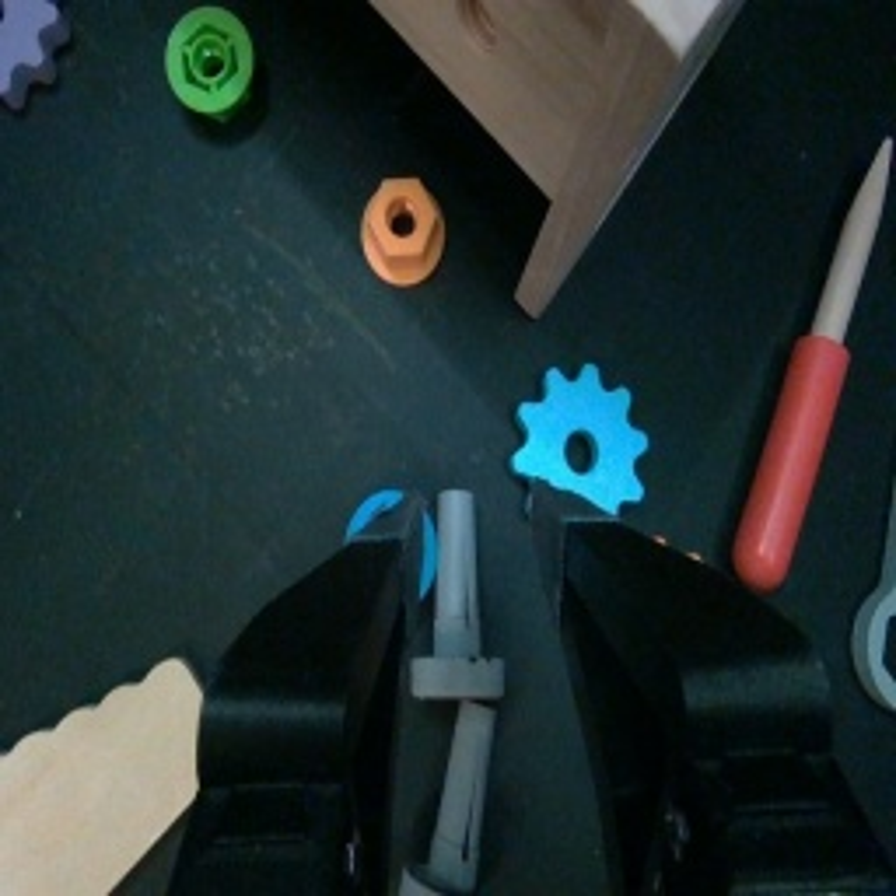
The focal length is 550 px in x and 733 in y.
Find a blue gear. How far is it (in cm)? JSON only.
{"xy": [572, 407], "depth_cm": 22.1}
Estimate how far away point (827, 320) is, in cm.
22.1
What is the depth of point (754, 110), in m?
0.244
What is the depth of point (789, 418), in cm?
21.7
